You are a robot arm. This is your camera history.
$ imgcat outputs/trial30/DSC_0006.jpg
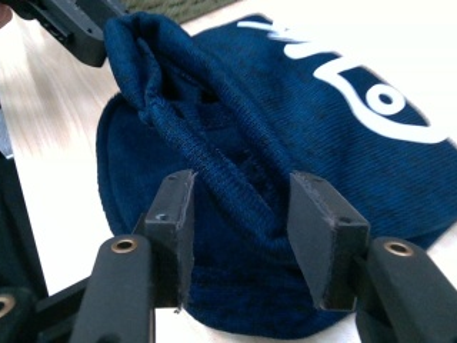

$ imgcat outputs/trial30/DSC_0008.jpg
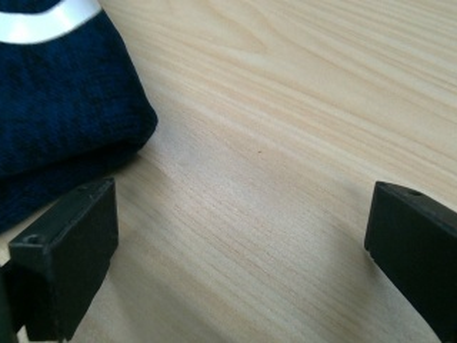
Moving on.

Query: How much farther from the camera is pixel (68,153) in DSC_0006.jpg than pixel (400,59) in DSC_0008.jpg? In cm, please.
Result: 8.2 centimetres
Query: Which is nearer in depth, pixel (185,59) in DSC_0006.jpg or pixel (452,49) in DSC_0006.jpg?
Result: Pixel (185,59) in DSC_0006.jpg
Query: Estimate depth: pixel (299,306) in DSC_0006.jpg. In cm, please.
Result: Approximately 13.9 centimetres
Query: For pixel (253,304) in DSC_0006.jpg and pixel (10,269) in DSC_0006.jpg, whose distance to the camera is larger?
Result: Pixel (10,269) in DSC_0006.jpg
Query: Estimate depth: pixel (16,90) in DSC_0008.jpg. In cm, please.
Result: Approximately 10.1 centimetres
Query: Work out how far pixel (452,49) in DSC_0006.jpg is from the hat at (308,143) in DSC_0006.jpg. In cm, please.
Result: Approximately 21.2 centimetres
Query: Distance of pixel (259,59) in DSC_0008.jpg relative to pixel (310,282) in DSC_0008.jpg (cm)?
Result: Approximately 10.2 centimetres
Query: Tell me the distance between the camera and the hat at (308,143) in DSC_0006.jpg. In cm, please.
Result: Approximately 14.9 centimetres
